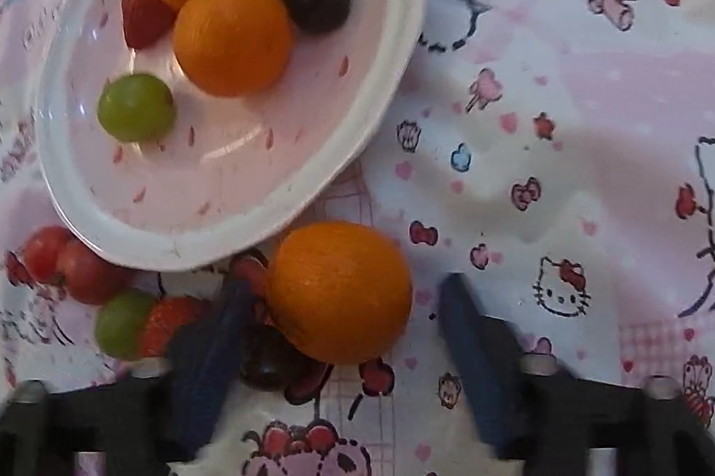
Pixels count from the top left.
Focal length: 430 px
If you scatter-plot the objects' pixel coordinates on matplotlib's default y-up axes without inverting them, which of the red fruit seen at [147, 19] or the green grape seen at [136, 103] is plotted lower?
the red fruit

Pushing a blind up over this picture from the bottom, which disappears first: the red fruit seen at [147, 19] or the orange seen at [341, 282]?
the orange

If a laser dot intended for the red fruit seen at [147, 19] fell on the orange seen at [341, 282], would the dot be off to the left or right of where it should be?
right

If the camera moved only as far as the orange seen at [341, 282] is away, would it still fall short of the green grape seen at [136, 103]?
yes

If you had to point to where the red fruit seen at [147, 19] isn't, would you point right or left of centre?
right

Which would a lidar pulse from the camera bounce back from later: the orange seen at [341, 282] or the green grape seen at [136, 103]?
the green grape

